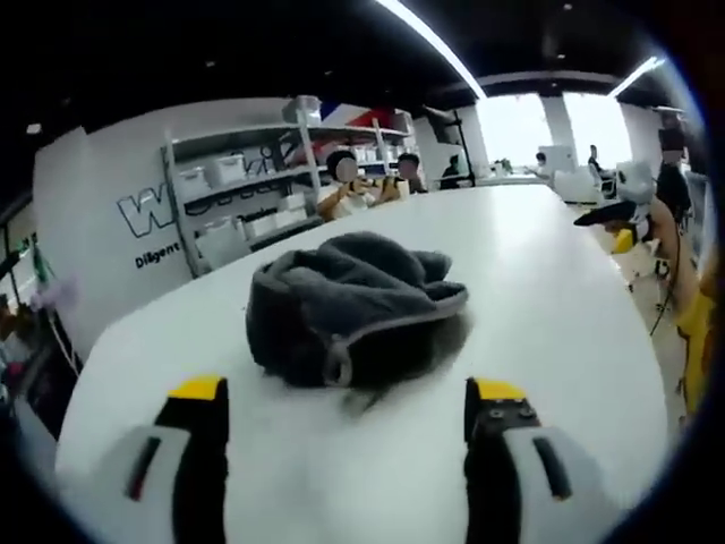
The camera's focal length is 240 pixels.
Question: In this image, which is closer: the grey towel at x=346, y=306 or the white desk at x=544, y=295?
Answer: The grey towel.

Question: From where the camera stands, is pixel x=364, y=436 or pixel x=316, y=152 closer?
Answer: It's pixel x=364, y=436.

Question: Estimate depth: pixel x=499, y=252.
Answer: The depth is 0.38 meters.

Question: Give me the depth of pixel x=158, y=230.
Answer: About 1.75 meters.

Question: please estimate depth for pixel x=497, y=142
Answer: Roughly 4.42 meters from the viewpoint.

Question: What depth would a depth sensor at the camera report for pixel x=246, y=109?
Answer: 2.31 meters.

